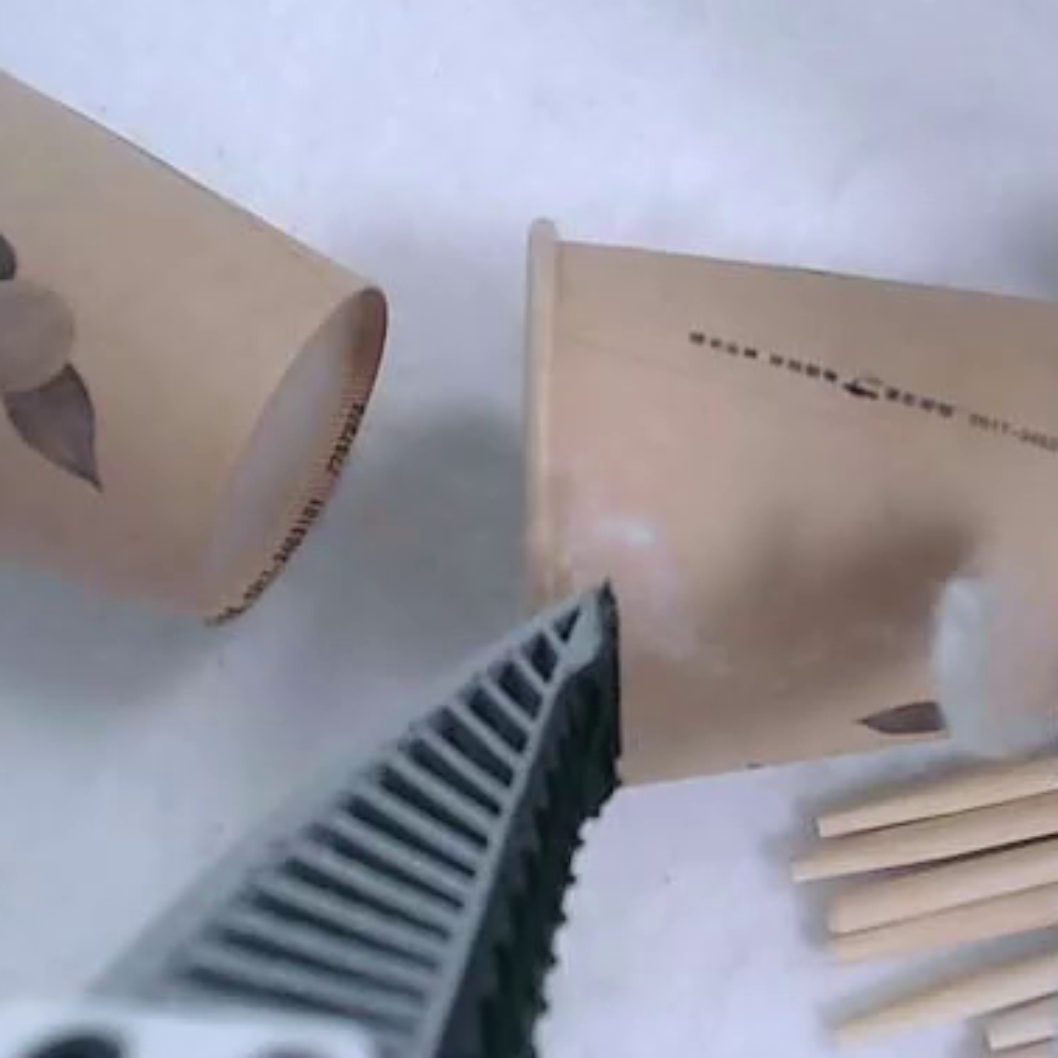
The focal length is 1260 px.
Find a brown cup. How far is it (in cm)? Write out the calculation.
Pixel: (885, 449)
Edges: (897, 284), (897, 743)
Apparent span = 743 − 284 = 459 px
Actual span ≈ 5.4 cm
Distance = focal length × actual span ÷ apparent span = 1260 × 5.4 ÷ 459 = 14.8 cm
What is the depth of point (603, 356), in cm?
13.3
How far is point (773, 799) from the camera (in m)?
0.187
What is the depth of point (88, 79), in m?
0.223
